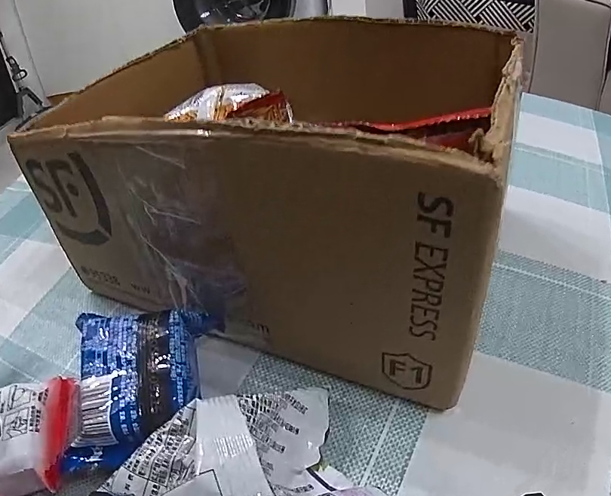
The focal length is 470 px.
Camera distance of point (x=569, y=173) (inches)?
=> It's 13.1 inches away.
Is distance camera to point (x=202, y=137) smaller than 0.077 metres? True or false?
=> false
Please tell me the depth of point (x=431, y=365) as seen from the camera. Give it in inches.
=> Close to 6.4 inches.
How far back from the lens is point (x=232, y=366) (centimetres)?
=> Roughly 21.4 centimetres.
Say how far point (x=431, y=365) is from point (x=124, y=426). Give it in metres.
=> Close to 0.121 metres.
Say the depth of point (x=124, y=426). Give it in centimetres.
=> Maybe 16.1 centimetres.
